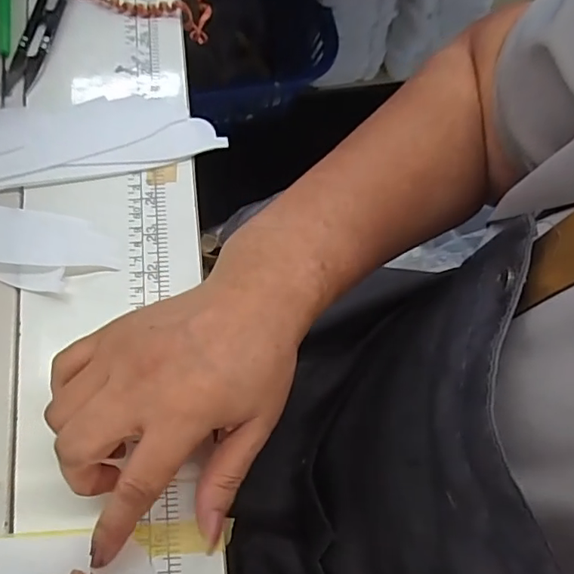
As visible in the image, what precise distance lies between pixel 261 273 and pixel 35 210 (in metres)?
0.153

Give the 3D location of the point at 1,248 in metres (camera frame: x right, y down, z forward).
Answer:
(-0.170, -0.022, 0.297)

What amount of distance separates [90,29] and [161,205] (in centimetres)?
14.7

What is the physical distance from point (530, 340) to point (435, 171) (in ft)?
0.414

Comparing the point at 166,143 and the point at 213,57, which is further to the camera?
the point at 213,57

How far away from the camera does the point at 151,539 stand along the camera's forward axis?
0.242m

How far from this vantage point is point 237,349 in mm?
238

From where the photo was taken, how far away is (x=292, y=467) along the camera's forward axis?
1.433 ft

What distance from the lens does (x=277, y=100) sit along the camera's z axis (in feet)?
3.077

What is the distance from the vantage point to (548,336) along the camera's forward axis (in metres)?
0.215

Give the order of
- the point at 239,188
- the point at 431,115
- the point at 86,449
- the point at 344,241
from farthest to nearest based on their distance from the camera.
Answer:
1. the point at 239,188
2. the point at 431,115
3. the point at 344,241
4. the point at 86,449

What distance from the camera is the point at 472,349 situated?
0.784 ft

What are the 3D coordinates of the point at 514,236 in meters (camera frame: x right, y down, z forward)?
(0.095, -0.019, 0.239)

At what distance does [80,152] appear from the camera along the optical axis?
32.7 cm

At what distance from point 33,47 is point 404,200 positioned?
0.269 m

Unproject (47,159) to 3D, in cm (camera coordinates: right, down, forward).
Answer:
(-15.0, -7.8, 32.1)

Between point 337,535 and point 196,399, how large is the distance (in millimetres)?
220

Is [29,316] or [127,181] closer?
[29,316]

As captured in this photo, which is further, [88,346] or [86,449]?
[88,346]

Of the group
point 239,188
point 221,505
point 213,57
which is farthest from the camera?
point 239,188

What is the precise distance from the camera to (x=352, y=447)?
0.377 metres

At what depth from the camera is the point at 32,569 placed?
0.215 meters

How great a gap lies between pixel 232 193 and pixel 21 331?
32.95 inches
